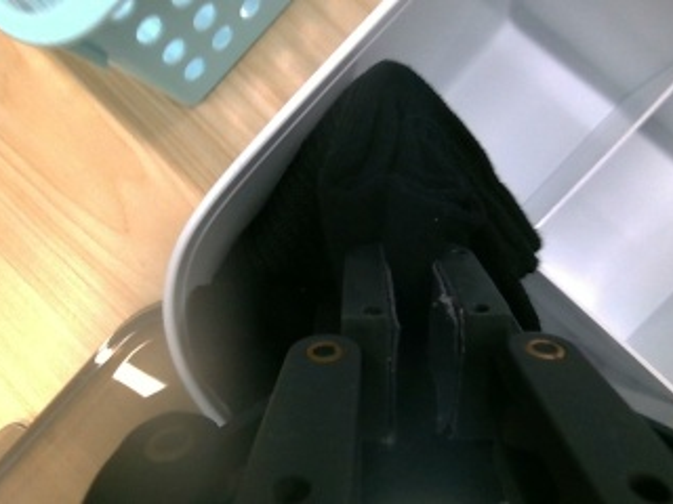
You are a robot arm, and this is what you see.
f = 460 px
- Identify the one closer to the camera: pixel 41,120 or the white divided organiser at 196,276.
- The white divided organiser at 196,276.
- depth of the light blue perforated basket at 173,53
- About 15cm.
- What's the z-distance of pixel 596,240 from the camera?
- About 16cm.
- Find the distance between pixel 533,160 and the camera.
- About 17cm.
- Give the depth of pixel 653,87 relative to the camera.
- About 13cm.
- Pixel 108,97 and the white divided organiser at 196,276: distance?
- About 14cm.
- Pixel 108,97 — depth?
- About 20cm.
